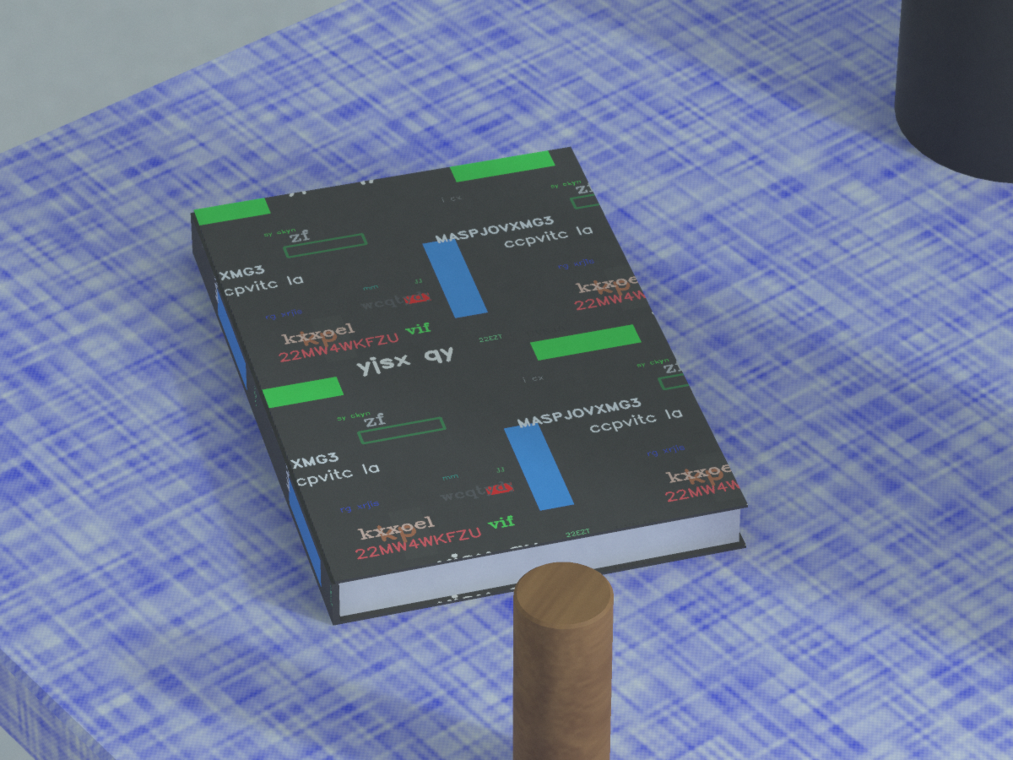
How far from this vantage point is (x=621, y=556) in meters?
1.266

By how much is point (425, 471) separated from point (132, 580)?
0.087m

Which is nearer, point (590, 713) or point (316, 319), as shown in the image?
point (590, 713)

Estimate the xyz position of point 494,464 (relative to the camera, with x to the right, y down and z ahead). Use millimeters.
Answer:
(-3, 23, 1277)

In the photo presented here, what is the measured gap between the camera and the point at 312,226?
1.361 m

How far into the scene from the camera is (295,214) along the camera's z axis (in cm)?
136.6

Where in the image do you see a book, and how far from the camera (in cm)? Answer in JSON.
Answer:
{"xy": [461, 383], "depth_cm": 130.4}

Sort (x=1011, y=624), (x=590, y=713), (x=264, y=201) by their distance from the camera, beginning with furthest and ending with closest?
1. (x=264, y=201)
2. (x=1011, y=624)
3. (x=590, y=713)

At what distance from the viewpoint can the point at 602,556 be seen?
126.3 centimetres

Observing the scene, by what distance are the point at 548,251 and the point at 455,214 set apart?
1.30 inches

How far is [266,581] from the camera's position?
126.3 centimetres

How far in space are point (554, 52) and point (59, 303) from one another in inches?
7.71

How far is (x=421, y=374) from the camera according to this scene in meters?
1.307

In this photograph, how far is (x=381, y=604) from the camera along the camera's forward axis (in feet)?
4.106

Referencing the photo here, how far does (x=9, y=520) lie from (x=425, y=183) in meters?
0.178

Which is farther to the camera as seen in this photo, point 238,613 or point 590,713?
point 238,613

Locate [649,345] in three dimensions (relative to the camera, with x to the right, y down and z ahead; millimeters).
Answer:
(41, -10, 1318)

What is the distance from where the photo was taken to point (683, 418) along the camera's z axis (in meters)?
1.293
